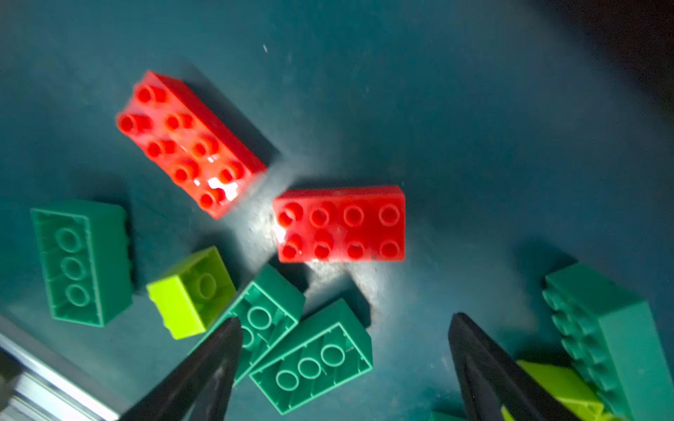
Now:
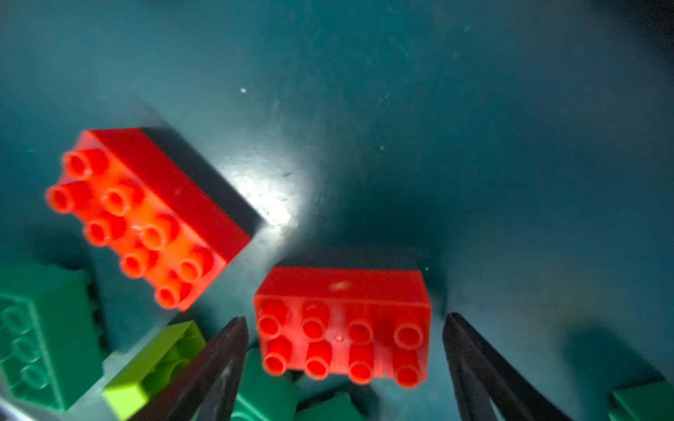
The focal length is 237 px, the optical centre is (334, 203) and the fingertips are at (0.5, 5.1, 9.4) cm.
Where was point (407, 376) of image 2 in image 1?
[389, 250]
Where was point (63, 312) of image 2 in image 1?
[109, 235]
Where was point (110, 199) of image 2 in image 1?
[167, 122]
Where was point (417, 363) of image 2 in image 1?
[396, 238]
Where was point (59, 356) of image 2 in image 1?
[103, 274]
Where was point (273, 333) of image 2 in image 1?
[289, 224]
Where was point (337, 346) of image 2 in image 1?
[337, 235]
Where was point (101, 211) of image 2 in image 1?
[159, 133]
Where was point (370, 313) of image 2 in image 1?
[361, 203]
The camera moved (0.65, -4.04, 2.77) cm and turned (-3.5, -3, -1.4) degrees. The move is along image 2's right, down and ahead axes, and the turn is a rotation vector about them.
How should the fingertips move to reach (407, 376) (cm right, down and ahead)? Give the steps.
In image 1: (389, 250)
Lens distortion: small
With the camera's turn undone = (389, 250) rotated by (3.5, 3, 1.4) degrees = (401, 237)
Disparity in y = 237 - 376 = -139 px
Pixels from centre = 237 - 203 = 34 px
Depth = (focal length * move down - pixels from centre * move ahead) / disparity = (237 * (-4.04) - 34 * 2.77) / (-139) = (-957.48 - 94.18) / (-139) = -1051.66 / (-139) = 7.6 cm
Right of the camera ≈ 2.3 cm
Down from the camera ≈ 5.2 cm
From the fingertips = (right, down, depth) - fingertips = (2.3, 5.2, 7.6) - (0.5, 5.1, 9.4) = (1.8, 0.1, -1.8) cm
Between the fingers? yes
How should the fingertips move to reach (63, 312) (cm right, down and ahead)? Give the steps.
In image 1: (109, 235)
Lens distortion: small
With the camera's turn undone = (109, 235) rotated by (3.5, 3, 1.4) degrees = (132, 214)
Disparity in y = 214 - 312 = -98 px
Pixels from centre = 214 - 203 = 11 px
Depth = (focal length * move down - pixels from centre * move ahead) / disparity = (237 * (-4.04) - 11 * 2.77) / (-98) = (-957.48 - 30.47) / (-98) = -987.95 / (-98) = 10.1 cm
Right of the camera ≈ -11.6 cm
Down from the camera ≈ 4.3 cm
From the fingertips = (right, down, depth) - fingertips = (-11.6, 4.3, 10.1) - (0.5, 5.1, 9.4) = (-12.1, -0.8, 0.7) cm
Between the fingers? no
